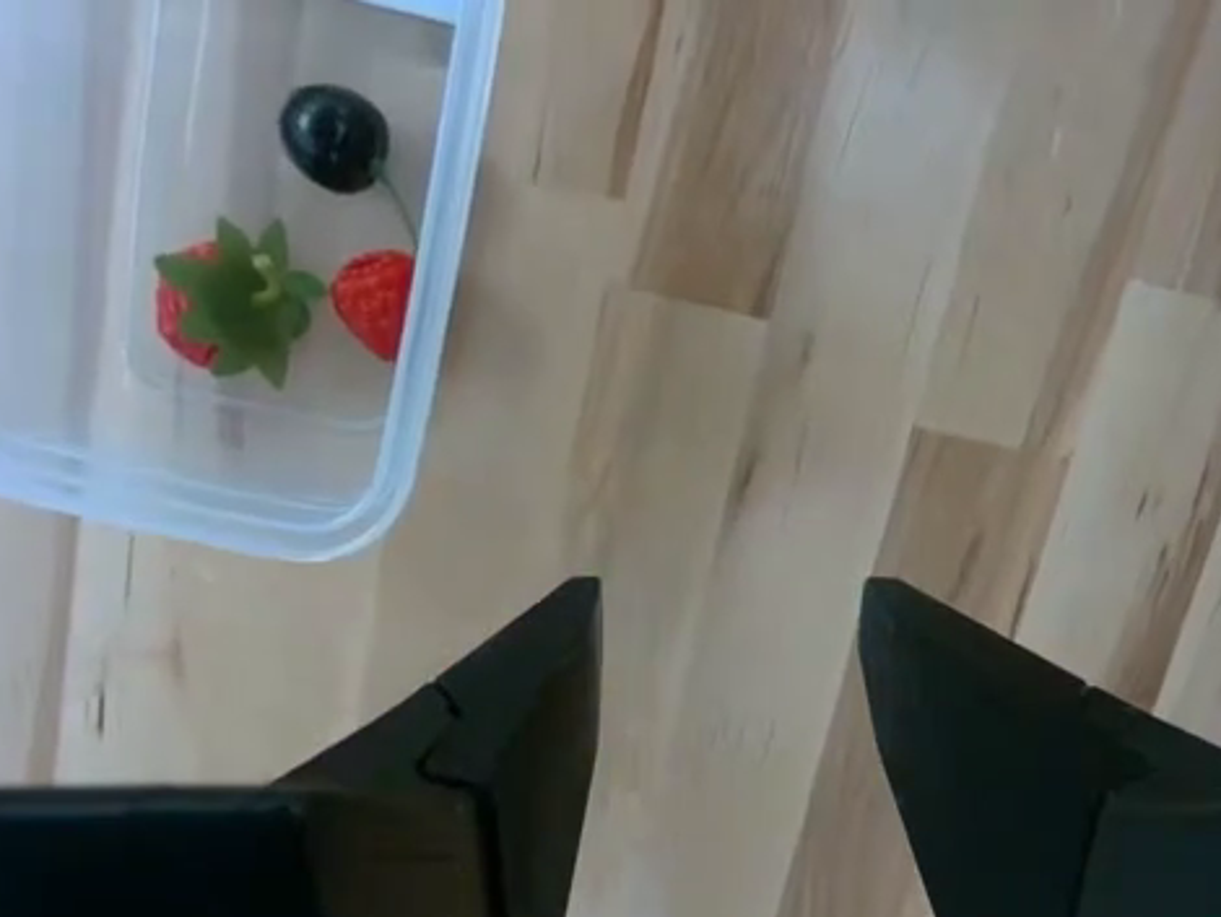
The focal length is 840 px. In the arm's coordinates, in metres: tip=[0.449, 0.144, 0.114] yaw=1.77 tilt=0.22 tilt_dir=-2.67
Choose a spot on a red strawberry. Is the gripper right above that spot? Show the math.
Red strawberry: at (372, 281)
Spot straight below the gripper: (737, 486)
Error right in the picture ≈ -0.091 m
Error up in the picture ≈ 0.053 m
Picture right, in the arm's axes = (cos(yaw), sin(yaw)) = (cos(1.77), sin(1.77)) = (-0.198, 0.980)
Picture up, in the arm's axes = (-sin(yaw), cos(yaw)) = (-0.980, -0.198)
Move = error right × picture right + error up × picture up = -0.091 × (-0.198, 0.980) + 0.053 × (-0.980, -0.198) = (-0.034, -0.100) m
Goal = tip + move = (0.449, 0.144) + (-0.034, -0.100) = (0.415, 0.044) m
Distance to move = √((-0.034)² + (-0.100)²) = 0.106 m
Lined up (within 0.02 m)? 0.106 ≥ 0.02, so no
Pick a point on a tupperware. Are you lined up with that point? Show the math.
Tupperware: at (68, 118)
Spot straight below the gripper: (737, 486)
Error right in the picture ≈ -0.176 m
Error up in the picture ≈ 0.098 m
Picture right, in the arm's axes = (cos(yaw), sin(yaw)) = (cos(1.77), sin(1.77)) = (-0.198, 0.980)
Picture up, in the arm's axes = (-sin(yaw), cos(yaw)) = (-0.980, -0.198)
Move = error right × picture right + error up × picture up = -0.176 × (-0.198, 0.980) + 0.098 × (-0.980, -0.198) = (-0.061, -0.192) m
Goal = tip + move = (0.449, 0.144) + (-0.061, -0.192) = (0.388, -0.048) m
Distance to move = √((-0.061)² + (-0.192)²) = 0.201 m
Lined up (within 0.02 m)? 0.201 ≥ 0.02, so no
